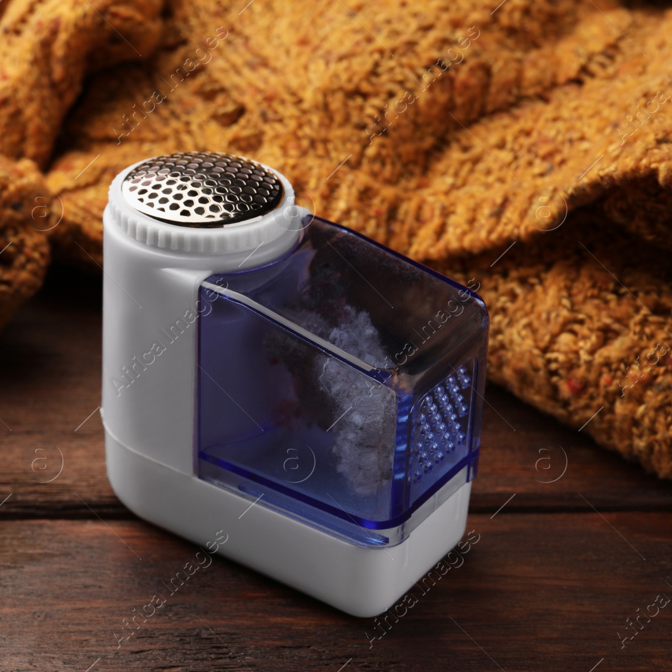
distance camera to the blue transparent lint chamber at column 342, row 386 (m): 0.35
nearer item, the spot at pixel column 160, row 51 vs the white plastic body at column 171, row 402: white plastic body at column 171, row 402
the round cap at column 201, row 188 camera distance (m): 0.37
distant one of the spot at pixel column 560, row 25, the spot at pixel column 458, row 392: spot at pixel column 560, row 25
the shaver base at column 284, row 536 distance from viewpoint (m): 0.37
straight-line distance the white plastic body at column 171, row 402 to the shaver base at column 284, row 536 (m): 0.04
